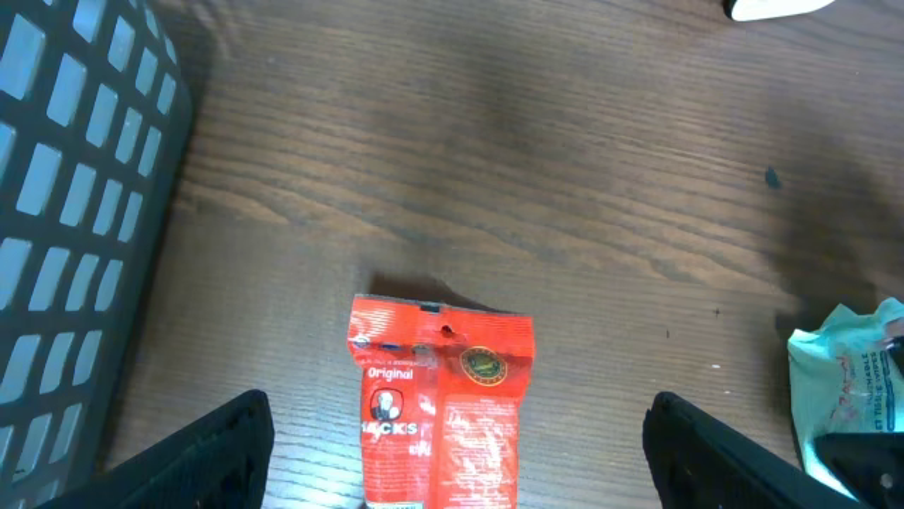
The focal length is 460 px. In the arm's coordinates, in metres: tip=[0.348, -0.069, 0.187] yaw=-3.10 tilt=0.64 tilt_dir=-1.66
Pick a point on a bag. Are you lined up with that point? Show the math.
Bag: at (845, 373)
Going straight down, the gripper lands at: (424, 368)
Gap right in the picture ≈ 0.243 m
Gap up in the picture ≈ -0.002 m
Picture right, in the arm's axes = (cos(yaw), sin(yaw)) = (cos(-3.10), sin(-3.10)) = (-0.999, -0.042)
Picture up, in the arm's axes = (-sin(yaw), cos(yaw)) = (0.042, -0.999)
Move = gap right · picture right + gap up · picture up = 0.243 · (-0.999, -0.042) + (-0.002) · (0.042, -0.999) = (-0.243, -0.008) m
New position = tip + move = (0.348, -0.069) + (-0.243, -0.008) = (0.105, -0.077) m
Distance to move = √((-0.243)² + (-0.008)²) = 0.243 m
Lined up (within 0.02 m)? 0.243 ≥ 0.02, so no
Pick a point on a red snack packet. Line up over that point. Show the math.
Red snack packet: at (444, 358)
Going straight down, the gripper lands at: (424, 368)
Gap right in the picture ≈ 0.011 m
Gap up in the picture ≈ 0.006 m
Picture right, in the arm's axes = (cos(yaw), sin(yaw)) = (cos(-3.10), sin(-3.10)) = (-0.999, -0.042)
Picture up, in the arm's axes = (-sin(yaw), cos(yaw)) = (0.042, -0.999)
Move = gap right · picture right + gap up · picture up = 0.011 · (-0.999, -0.042) + 0.006 · (0.042, -0.999) = (-0.011, -0.006) m
New position = tip + move = (0.348, -0.069) + (-0.011, -0.006) = (0.337, -0.075) m
Distance to move = √((-0.011)² + (-0.006)²) = 0.013 m
Lined up before moving (within 0.02 m)? 0.013 < 0.02, so yes
